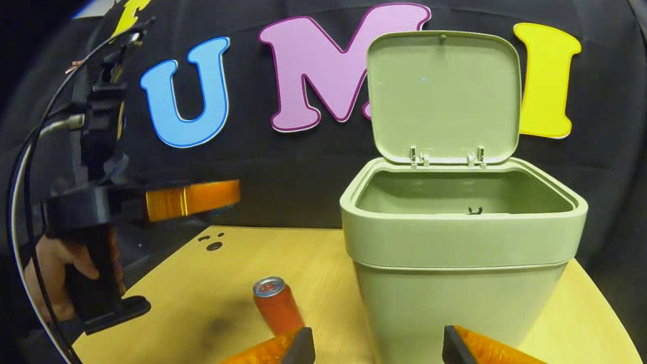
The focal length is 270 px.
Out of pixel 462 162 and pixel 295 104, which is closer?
pixel 462 162

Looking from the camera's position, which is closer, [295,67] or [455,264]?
[455,264]

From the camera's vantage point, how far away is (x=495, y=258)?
0.14 meters

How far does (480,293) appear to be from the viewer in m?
0.15

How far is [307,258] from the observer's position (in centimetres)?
61.8

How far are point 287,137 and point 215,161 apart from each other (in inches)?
9.30

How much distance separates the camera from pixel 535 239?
0.13 m

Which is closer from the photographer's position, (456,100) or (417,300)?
(417,300)

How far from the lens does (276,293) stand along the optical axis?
1.107ft

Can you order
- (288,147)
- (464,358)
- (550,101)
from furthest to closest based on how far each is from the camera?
(288,147)
(550,101)
(464,358)

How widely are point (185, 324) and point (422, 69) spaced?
626mm

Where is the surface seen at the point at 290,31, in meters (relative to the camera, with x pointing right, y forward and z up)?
(-0.086, 0.468, 0.355)

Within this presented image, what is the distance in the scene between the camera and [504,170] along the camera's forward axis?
0.27m

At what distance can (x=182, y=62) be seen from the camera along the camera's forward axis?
540mm

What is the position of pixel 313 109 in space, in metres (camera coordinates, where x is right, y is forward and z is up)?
(-0.025, 0.538, 0.172)

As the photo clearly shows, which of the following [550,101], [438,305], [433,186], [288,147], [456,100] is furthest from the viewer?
[288,147]

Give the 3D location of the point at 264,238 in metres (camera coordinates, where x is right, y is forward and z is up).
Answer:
(-0.178, 0.760, -0.181)

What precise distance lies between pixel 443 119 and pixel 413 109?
0.04m

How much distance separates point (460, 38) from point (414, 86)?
0.09 m

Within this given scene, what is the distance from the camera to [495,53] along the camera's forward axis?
23.3cm

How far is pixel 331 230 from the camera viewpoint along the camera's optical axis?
0.74 meters

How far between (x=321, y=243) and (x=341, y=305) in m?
0.26

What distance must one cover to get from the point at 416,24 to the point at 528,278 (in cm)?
49.1
